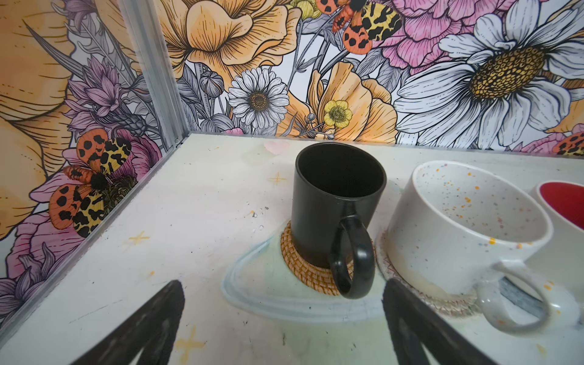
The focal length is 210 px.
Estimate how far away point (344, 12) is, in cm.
33.7
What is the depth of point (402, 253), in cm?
18.9
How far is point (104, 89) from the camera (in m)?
0.311
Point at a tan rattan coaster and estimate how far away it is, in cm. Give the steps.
Pixel: (300, 269)
Opposite edges: (281, 235), (331, 294)
Size in pixels = sqrt((331 - 281)**2 + (294 - 235)**2) = 77 px
Physical size ~ 7.9 cm
Distance from the camera = focal length * physical size / size in pixels = 210 * 7.9 / 77 = 21.5 cm
